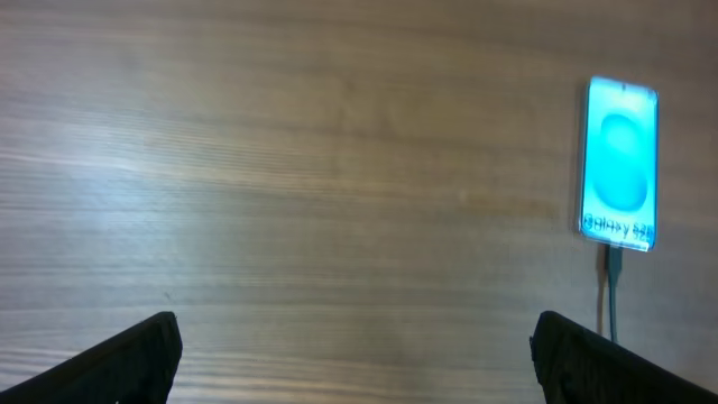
Could you estimate how far the phone is from the fingertips of the gripper? Roughly 31.8 cm.
